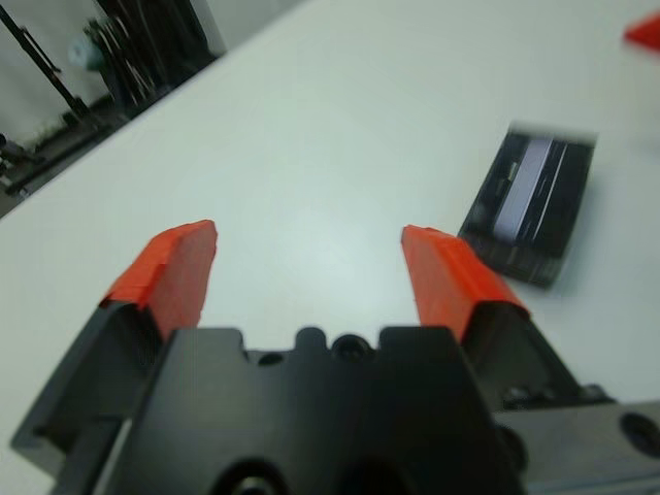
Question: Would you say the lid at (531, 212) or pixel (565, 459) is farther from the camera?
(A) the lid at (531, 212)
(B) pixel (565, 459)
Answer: (A) the lid at (531, 212)

